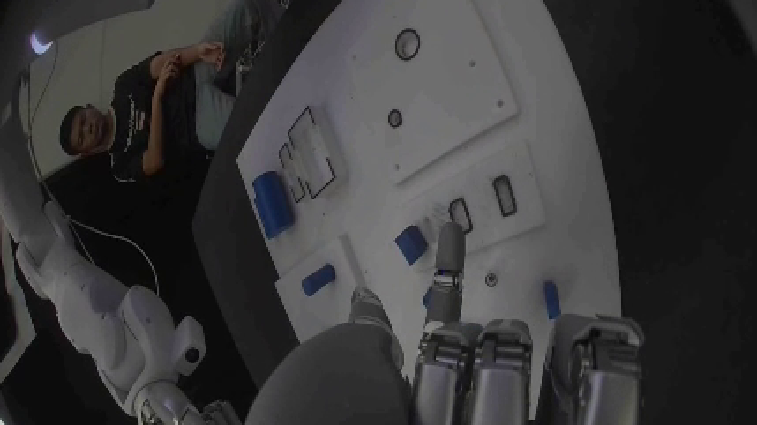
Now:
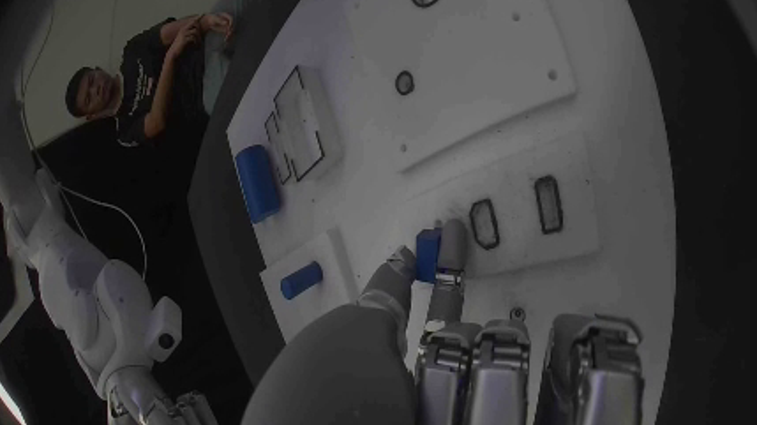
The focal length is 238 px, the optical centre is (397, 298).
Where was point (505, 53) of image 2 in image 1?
[466, 91]
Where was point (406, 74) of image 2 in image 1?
[396, 112]
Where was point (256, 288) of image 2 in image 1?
[271, 297]
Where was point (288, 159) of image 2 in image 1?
[302, 181]
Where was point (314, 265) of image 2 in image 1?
[328, 266]
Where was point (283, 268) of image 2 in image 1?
[299, 273]
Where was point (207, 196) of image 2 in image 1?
[214, 221]
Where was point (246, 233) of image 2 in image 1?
[257, 250]
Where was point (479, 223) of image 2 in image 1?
[456, 216]
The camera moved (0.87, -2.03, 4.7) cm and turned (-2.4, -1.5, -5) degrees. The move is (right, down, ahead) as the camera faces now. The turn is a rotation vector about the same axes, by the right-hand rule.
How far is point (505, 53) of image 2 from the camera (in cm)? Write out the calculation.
Match in image 1: (466, 91)
Lens distortion: too large to triangulate
Depth by eye ≈ 8.9 cm
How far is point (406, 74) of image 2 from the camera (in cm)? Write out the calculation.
Match in image 1: (396, 112)
Lens distortion: too large to triangulate
Depth by eye ≈ 11.9 cm
